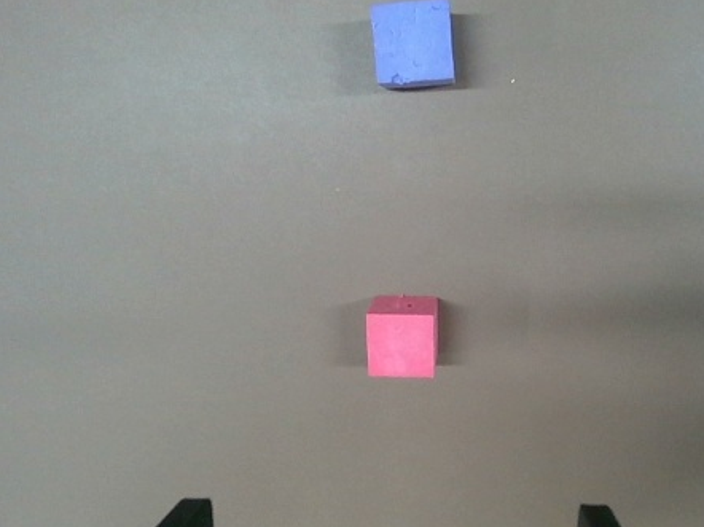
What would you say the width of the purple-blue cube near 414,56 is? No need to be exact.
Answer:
Looks like 2 in.
